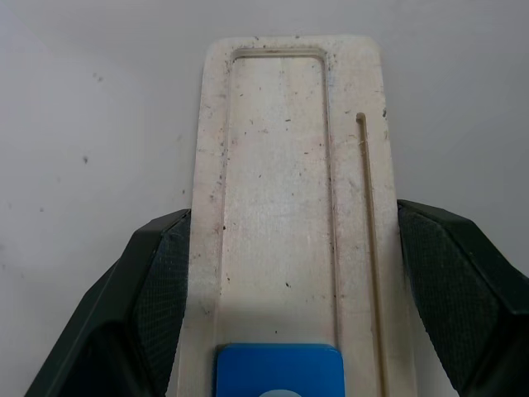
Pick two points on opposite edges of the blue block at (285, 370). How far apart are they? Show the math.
Actual size ≈ 3.2 cm
Edges: (216, 370), (343, 370)
Size in the image = 343 - 216 = 127 px
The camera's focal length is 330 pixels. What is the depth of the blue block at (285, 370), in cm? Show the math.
Depth = focal length * actual size / size in the image = 330 * 3.2 / 127 = 8.3 cm
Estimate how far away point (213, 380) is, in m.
0.084
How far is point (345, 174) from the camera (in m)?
0.101
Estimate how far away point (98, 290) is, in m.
0.063
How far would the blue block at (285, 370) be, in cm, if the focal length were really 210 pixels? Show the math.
Depth = focal length * actual size / size in the image = 210 * 3.2 / 127 = 5.3 cm
